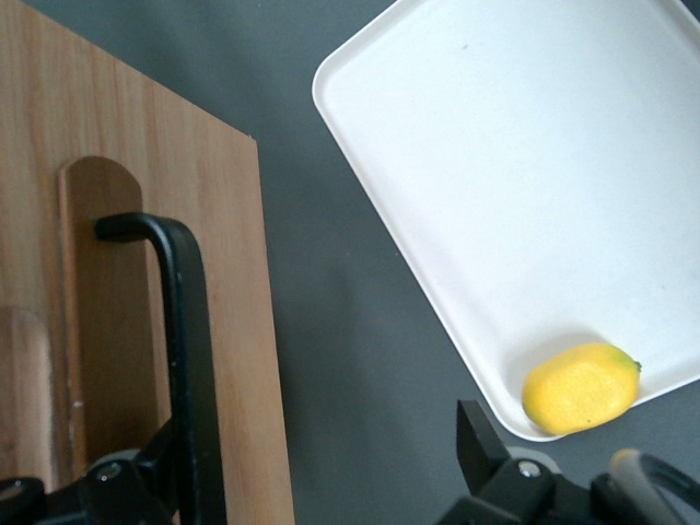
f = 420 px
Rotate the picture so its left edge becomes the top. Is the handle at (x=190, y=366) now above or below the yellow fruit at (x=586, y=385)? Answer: Above.
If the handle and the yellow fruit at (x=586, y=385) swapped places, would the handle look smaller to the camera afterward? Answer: Yes.
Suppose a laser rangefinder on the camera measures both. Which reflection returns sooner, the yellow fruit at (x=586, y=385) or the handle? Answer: The handle.
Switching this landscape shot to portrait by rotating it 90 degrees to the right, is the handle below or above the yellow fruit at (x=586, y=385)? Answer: Above.
